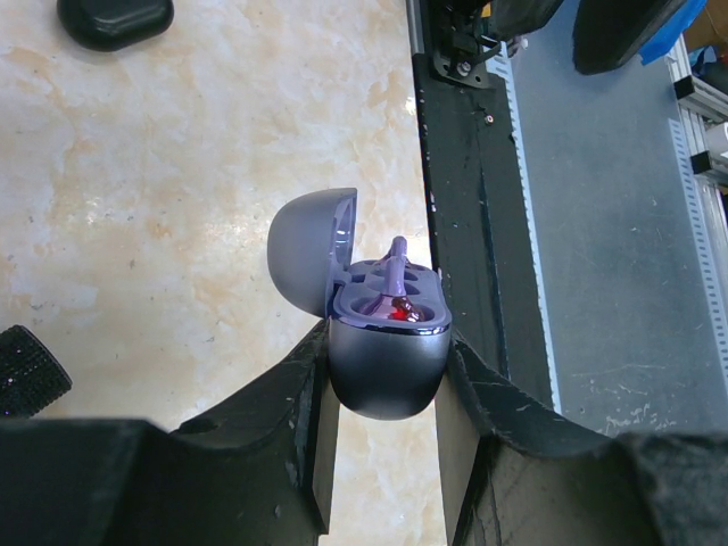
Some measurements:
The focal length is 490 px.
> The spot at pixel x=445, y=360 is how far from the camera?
4 inches.
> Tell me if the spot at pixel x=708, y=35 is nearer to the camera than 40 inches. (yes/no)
No.
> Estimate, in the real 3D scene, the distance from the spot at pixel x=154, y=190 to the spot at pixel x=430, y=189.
9 inches.
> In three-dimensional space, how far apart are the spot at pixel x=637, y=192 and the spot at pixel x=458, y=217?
13 inches.
